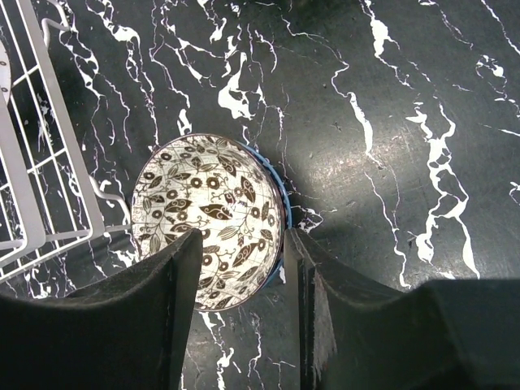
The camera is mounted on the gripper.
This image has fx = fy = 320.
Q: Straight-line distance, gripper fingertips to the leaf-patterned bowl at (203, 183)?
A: My estimate: 0.114 m.
